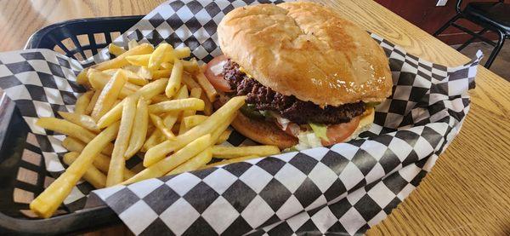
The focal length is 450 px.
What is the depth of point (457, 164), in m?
0.339
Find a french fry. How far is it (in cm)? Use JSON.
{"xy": [197, 131], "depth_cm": 29.4}
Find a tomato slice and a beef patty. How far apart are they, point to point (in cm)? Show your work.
Tomato slice: pixel (340, 131), depth: about 33.5 cm
Beef patty: pixel (286, 101), depth: about 32.4 cm
Offset across the image: about 4.7 cm
Depth offset = 33.5 - 32.4 = 1.1 cm
Straight-line distance = sqrt(offset across the image^2 + depth offset^2) = sqrt(4.7^2 + 1.1^2) = 4.8 cm
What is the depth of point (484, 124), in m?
0.384
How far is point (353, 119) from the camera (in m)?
0.343
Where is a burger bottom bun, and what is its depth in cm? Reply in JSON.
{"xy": [282, 137], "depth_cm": 33.9}
